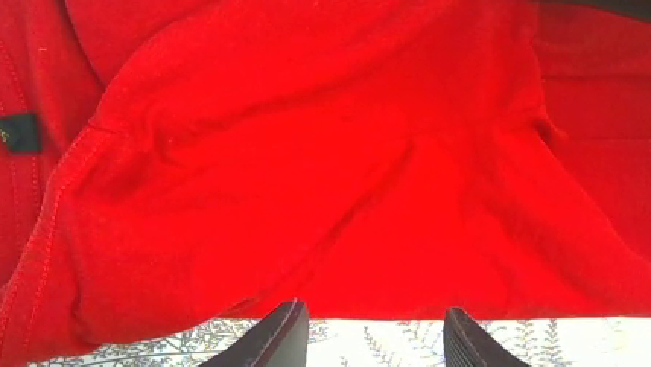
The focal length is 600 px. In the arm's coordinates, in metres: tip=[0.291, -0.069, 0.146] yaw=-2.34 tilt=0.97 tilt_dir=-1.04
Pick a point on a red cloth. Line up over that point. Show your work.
Red cloth: pixel (298, 87)
Going straight down, the gripper lands at: (277, 298)
Error right in the image ≈ 0.008 m
Error up in the image ≈ 0.090 m
Image right, in the arm's axes = (cos(yaw), sin(yaw)) = (cos(-2.34), sin(-2.34)) = (-0.696, -0.718)
Image up, in the arm's axes = (-sin(yaw), cos(yaw)) = (0.718, -0.696)
Move = error right * image right + error up * image up = 0.008 * (-0.696, -0.718) + 0.090 * (0.718, -0.696) = (0.059, -0.068) m
Target = tip + move = (0.291, -0.069) + (0.059, -0.068) = (0.350, -0.137) m
Length of the move = sqrt(0.059^2 + (-0.068)^2) = 0.090 m
Lined up before the move (within 0.02 m)? 0.090 >= 0.02, so no
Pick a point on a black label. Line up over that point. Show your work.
Black label: pixel (17, 130)
Going straight down, the gripper lands at: (277, 298)
Error right in the image ≈ -0.099 m
Error up in the image ≈ 0.065 m
Image right, in the arm's axes = (cos(yaw), sin(yaw)) = (cos(-2.34), sin(-2.34)) = (-0.696, -0.718)
Image up, in the arm's axes = (-sin(yaw), cos(yaw)) = (0.718, -0.696)
Move = error right * image right + error up * image up = -0.099 * (-0.696, -0.718) + 0.065 * (0.718, -0.696) = (0.116, 0.026) m
Target = tip + move = (0.291, -0.069) + (0.116, 0.026) = (0.407, -0.043) m
Length of the move = sqrt(0.116^2 + 0.026^2) = 0.119 m
Lined up before the move (within 0.02 m)? 0.119 >= 0.02, so no
